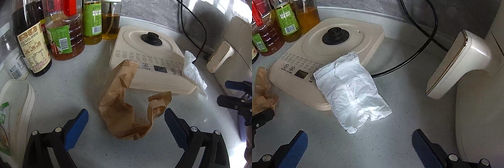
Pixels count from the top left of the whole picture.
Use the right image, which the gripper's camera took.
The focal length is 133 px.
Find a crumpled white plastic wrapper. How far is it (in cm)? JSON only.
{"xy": [353, 91], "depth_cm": 17.7}
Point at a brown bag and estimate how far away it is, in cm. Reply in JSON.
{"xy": [262, 96], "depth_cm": 18.1}
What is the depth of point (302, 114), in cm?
19.4
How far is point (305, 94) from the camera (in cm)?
18.1
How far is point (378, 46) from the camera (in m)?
0.27
